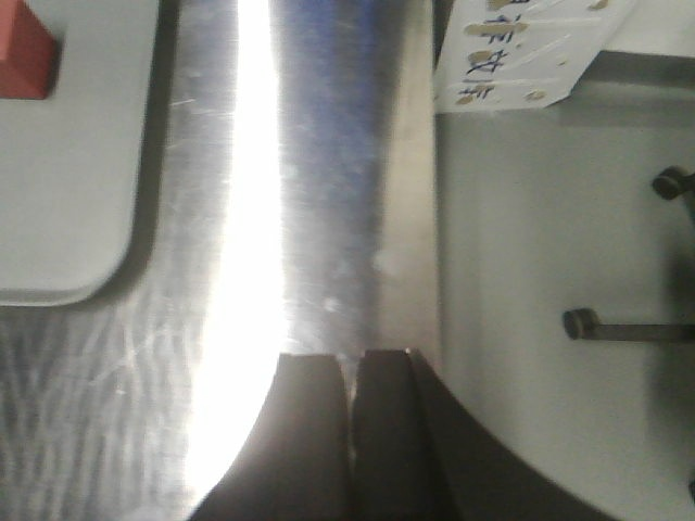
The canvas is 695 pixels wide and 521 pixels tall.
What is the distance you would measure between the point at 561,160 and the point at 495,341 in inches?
16.53

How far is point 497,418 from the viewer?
1.010 metres

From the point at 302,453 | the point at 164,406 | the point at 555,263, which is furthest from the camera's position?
the point at 555,263

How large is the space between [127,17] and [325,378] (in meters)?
0.251

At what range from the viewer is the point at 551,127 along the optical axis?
1188mm

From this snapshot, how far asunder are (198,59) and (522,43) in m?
0.802

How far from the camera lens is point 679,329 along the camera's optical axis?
1030mm

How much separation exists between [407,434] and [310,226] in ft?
0.594

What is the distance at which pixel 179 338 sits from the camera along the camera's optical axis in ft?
0.812

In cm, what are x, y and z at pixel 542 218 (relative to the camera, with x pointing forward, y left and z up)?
(111.1, -40.2, 5.1)

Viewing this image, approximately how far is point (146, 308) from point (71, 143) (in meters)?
0.087

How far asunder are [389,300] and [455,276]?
2.761 feet

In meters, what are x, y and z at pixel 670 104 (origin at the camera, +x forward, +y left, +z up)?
(1.206, -0.717, 0.308)

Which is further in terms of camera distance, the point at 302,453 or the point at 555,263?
the point at 555,263

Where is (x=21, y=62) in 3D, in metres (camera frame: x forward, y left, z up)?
(0.240, 0.143, 0.080)

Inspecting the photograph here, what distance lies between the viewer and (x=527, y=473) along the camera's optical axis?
0.235 feet

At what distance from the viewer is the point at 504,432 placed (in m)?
1.006

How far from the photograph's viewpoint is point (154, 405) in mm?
240

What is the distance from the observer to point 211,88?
278mm

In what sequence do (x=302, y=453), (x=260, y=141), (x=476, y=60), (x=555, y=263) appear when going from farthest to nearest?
(x=555, y=263)
(x=476, y=60)
(x=260, y=141)
(x=302, y=453)

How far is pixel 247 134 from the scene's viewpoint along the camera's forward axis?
0.273 m

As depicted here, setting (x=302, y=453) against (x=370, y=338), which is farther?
(x=370, y=338)
